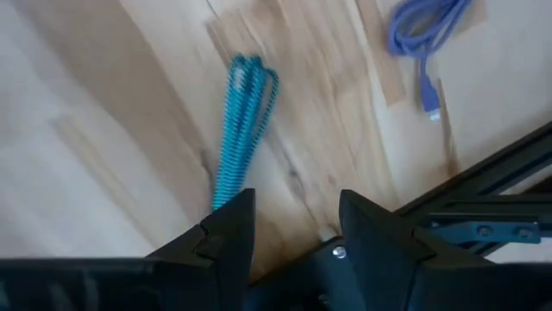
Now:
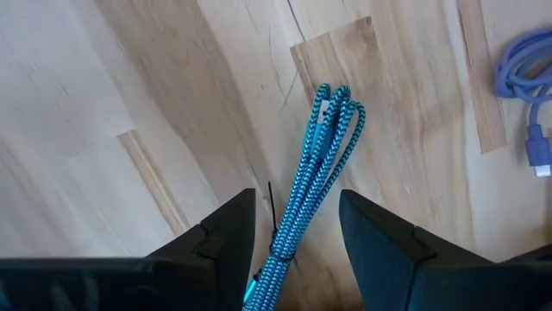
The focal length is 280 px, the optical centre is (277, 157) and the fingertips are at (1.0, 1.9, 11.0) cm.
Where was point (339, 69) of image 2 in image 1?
[251, 39]
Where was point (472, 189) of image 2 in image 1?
[384, 139]
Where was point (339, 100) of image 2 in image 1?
[250, 68]
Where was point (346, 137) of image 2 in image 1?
[264, 99]
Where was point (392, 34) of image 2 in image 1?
[294, 4]
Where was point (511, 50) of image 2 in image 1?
[396, 13]
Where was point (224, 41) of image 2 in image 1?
[144, 24]
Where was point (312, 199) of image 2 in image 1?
[241, 157]
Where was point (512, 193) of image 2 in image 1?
[417, 138]
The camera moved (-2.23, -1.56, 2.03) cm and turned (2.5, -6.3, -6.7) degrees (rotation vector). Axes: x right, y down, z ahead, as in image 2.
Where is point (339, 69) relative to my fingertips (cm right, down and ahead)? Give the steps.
Same point in image 1: (251, 39)
Lens distortion: small
Corrected for the turn = (251, 39) rotated by (-2.5, 6.3, 6.7) degrees = (295, 53)
Disparity in x = 295 − 339 = -44 px
Pixels from centre = 295 − 277 = 18 px
Depth = (focal length × move right − pixels from centre × move ahead) ÷ disparity = (280 × (-2.23) − 18 × 2.03) ÷ (-44) = (-624.4 − 36.54) ÷ (-44) = -660.94 ÷ (-44) = 15.0 cm
Right of the camera = (x − centre x) × depth ÷ focal length = (339 − 277) × 15.0 ÷ 280 = 3.3 cm
Down from the camera = (y − centre y) × depth ÷ focal length = (69 − 157) × 15.0 ÷ 280 = -4.7 cm
Offset = (right, down, depth) − fingertips = (3.3, -4.7, 15.0) − (1.0, 1.9, 11.0) = (2.3, -6.6, 4.0) cm
Between the fingers? no
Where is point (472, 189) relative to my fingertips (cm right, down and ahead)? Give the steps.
Same point in image 1: (384, 139)
Lens distortion: small
Corrected for the turn = (384, 139) rotated by (-2.5, 6.3, 6.7) degrees = (422, 166)
Disparity in x = 422 − 472 = -50 px
Pixels from centre = 422 − 277 = 145 px
Depth = (focal length × move right − pixels from centre × move ahead) ÷ disparity = (280 × (-2.23) − 145 × 2.03) ÷ (-50) = (-624.4 − 294.35) ÷ (-50) = -918.75 ÷ (-50) = 18.4 cm
Right of the camera = (x − centre x) × depth ÷ focal length = (472 − 277) × 18.4 ÷ 280 = 12.8 cm
Down from the camera = (y − centre y) × depth ÷ focal length = (189 − 157) × 18.4 ÷ 280 = 2.1 cm
Offset = (right, down, depth) − fingertips = (12.8, 2.1, 18.4) − (1.0, 1.9, 11.0) = (11.8, 0.2, 7.4) cm
Between the fingers? no
